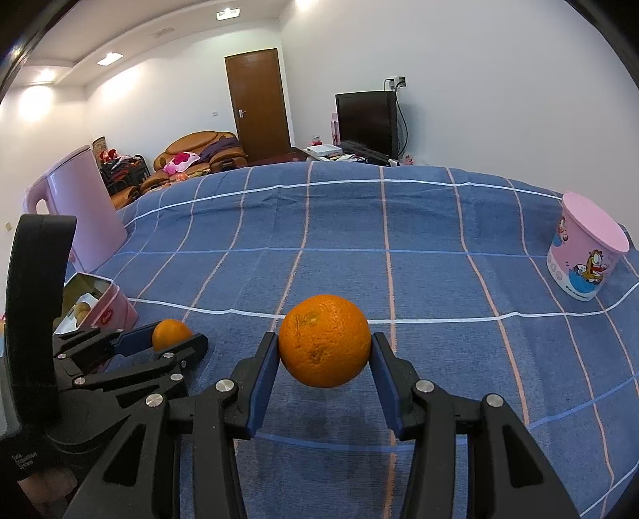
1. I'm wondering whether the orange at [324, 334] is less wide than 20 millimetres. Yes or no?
no
